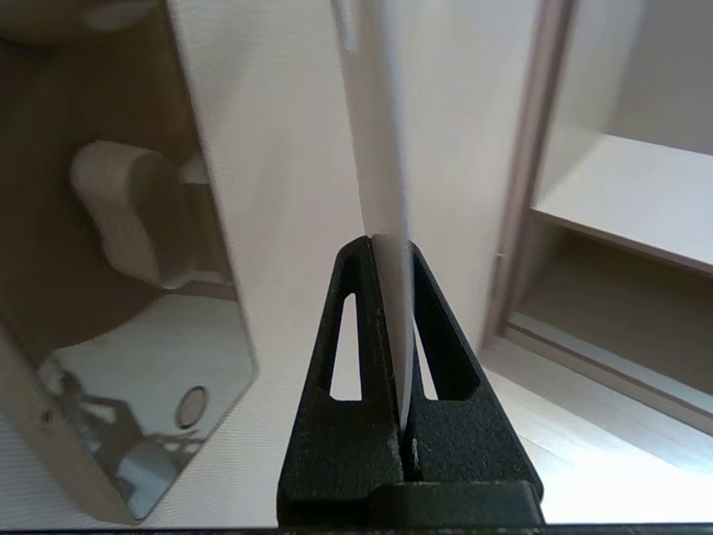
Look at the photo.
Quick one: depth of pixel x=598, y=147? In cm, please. Approximately 126.4 cm.
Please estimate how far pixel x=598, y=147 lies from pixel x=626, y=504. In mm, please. Approximately 831 mm.
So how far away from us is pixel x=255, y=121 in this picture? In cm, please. Approximately 19.1 cm.
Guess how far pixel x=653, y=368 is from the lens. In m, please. Approximately 1.137 m.
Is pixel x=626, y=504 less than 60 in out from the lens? Yes.
